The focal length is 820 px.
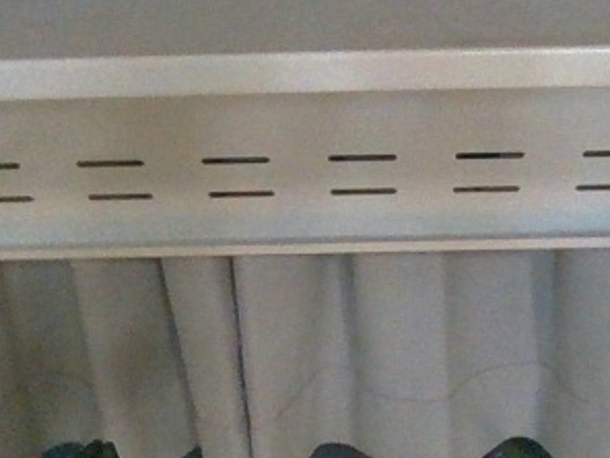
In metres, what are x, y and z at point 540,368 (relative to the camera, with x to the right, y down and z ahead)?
(0.219, 0.129, 0.745)

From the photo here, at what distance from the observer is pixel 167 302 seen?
0.73 metres

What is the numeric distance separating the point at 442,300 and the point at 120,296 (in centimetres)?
27.5

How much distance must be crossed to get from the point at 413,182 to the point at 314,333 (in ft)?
0.71

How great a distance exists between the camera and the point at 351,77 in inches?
17.35

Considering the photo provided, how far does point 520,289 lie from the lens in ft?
2.39

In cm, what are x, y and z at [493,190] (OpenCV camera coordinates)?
(13.0, -2.6, 56.2)

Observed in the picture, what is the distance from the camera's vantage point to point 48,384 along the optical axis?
2.513ft

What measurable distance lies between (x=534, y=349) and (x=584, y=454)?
120 mm

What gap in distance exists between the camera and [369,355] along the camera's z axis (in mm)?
705

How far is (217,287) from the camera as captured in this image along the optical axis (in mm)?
671

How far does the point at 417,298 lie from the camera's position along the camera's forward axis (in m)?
0.69

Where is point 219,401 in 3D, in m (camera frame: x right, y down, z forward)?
(-0.073, 0.148, 0.706)

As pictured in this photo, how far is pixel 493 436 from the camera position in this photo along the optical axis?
704 millimetres

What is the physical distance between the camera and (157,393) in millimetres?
767
